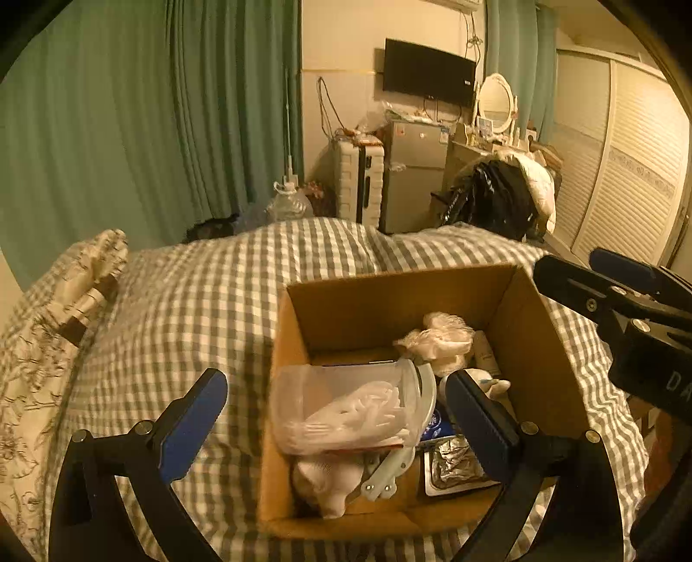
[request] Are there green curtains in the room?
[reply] Yes, there are
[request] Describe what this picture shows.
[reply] An open cardboard box of assorted items sits on a checkered bedspread in a bedroom, with black gripper jaws in the foreground and curtains, a suitcase, a small fridge and a wall-mounted screen behind.
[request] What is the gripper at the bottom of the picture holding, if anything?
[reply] Nothing, its jaws are open
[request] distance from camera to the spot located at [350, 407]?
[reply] About 15.3 centimetres.
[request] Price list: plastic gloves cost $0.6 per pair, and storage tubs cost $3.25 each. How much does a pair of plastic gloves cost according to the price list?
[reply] A pair of plastic gloves costs $0.6.
